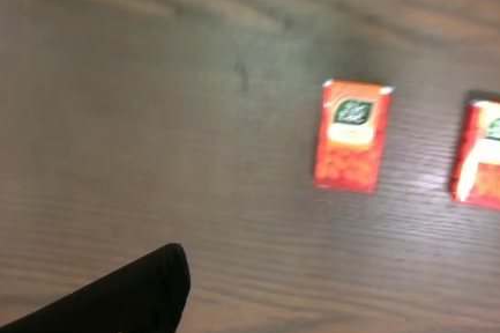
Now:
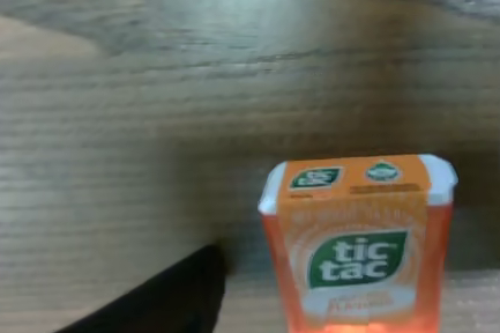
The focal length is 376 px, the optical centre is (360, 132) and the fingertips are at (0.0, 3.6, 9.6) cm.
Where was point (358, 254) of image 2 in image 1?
[353, 110]
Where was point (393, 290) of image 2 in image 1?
[364, 130]
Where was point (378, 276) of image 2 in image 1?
[360, 122]
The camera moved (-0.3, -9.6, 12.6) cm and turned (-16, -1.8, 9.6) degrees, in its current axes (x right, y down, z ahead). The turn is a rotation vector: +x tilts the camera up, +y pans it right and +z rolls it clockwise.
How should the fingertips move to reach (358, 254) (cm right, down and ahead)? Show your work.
In image 1: (353, 110)
Lens distortion: small
Corrected for the turn = (353, 110) rotated by (16, 1.8, -9.6) degrees = (352, 1)
Parallax in y = 1 - 254 = -253 px
Pixels from centre = 1 - 132 = -131 px
Depth = (focal length × move down - pixels from centre × move ahead) / parallax = (376 × (-9.6) - (-131) × 12.6) / (-253) = (-3609.6 - (-1650.6)) / (-253) = -1959 / (-253) = 7.7 cm
Right of the camera = (x - centre x) × depth / focal length = (358 - 360) × 7.7 / 376 = 0.0 cm
Down from the camera = (y - centre y) × depth / focal length = (254 - 132) × 7.7 / 376 = 2.5 cm
Offset = (right, down, depth) - fingertips = (0.0, 2.5, 7.7) - (0.0, 3.6, 9.6) = (0.0, -1.1, -1.9) cm
Between the fingers? maybe
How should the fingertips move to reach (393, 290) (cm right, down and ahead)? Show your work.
In image 1: (364, 130)
Lens distortion: small
Corrected for the turn = (364, 130) rotated by (16, 1.8, -9.6) degrees = (367, 21)
Parallax in y = 21 - 290 = -269 px
Pixels from centre = 21 - 132 = -111 px
Depth = (focal length × move down - pixels from centre × move ahead) / parallax = (376 × (-9.6) - (-111) × 12.6) / (-269) = (-3609.6 - (-1398.6)) / (-269) = -2211 / (-269) = 8.2 cm
Right of the camera = (x - centre x) × depth / focal length = (393 - 360) × 8.2 / 376 = 0.7 cm
Down from the camera = (y - centre y) × depth / focal length = (290 - 132) × 8.2 / 376 = 3.4 cm
Offset = (right, down, depth) - fingertips = (0.7, 3.4, 8.2) - (0.0, 3.6, 9.6) = (0.7, -0.2, -1.4) cm
Between the fingers? yes
